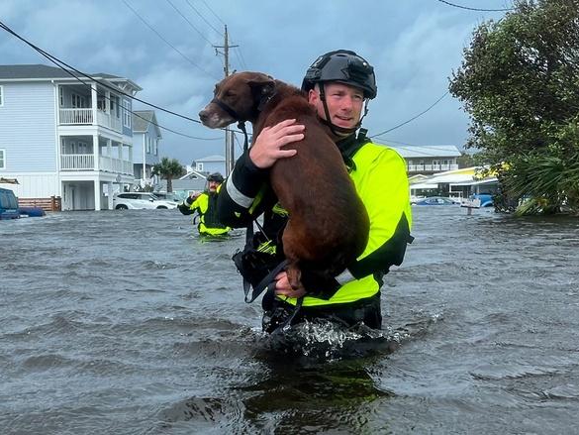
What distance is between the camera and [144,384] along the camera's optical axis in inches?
138

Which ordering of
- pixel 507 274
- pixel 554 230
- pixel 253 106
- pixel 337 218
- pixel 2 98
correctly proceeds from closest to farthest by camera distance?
pixel 337 218 < pixel 253 106 < pixel 507 274 < pixel 554 230 < pixel 2 98

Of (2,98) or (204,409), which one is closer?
(204,409)

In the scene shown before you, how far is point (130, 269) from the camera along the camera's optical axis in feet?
31.4

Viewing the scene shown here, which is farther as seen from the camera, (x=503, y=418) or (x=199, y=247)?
(x=199, y=247)

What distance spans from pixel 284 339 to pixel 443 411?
3.30 ft

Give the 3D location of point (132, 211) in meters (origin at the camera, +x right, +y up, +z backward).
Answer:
(-9.18, 0.35, -38.01)

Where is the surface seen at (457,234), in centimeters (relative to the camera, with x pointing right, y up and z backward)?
(405, -41, -1608)

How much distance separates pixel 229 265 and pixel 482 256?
4053 millimetres

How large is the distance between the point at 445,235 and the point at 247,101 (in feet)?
42.7

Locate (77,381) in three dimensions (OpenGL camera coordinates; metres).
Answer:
(-1.18, -0.91, -3.61)

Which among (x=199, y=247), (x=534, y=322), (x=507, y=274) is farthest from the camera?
(x=199, y=247)

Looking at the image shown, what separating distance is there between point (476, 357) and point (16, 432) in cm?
264

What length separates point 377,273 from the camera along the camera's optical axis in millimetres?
3357

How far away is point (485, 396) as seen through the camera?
3208mm

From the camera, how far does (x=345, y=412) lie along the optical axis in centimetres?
292

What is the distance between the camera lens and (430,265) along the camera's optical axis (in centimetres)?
946

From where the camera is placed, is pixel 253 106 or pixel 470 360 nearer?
pixel 253 106

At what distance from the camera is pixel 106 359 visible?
4.12 m

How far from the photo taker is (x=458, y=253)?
11.2 m

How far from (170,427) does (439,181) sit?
6217 cm

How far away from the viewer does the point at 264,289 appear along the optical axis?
11.4 feet

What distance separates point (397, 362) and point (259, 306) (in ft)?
8.26
